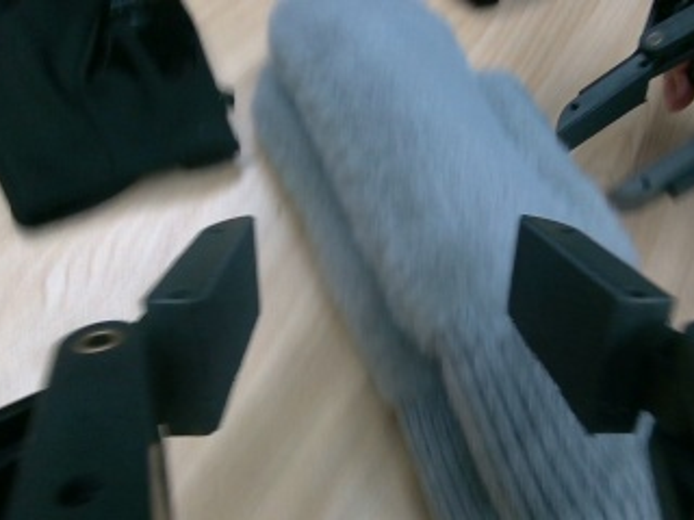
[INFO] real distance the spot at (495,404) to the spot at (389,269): 5.5 centimeters
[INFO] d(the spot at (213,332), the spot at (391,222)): 9.7 centimeters
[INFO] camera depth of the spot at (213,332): 7.9 centimeters
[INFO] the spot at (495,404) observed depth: 13.0 centimeters
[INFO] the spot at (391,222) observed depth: 16.4 centimeters
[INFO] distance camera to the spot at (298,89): 19.4 centimeters
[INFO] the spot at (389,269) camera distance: 16.1 centimeters
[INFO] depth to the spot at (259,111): 21.8 centimeters
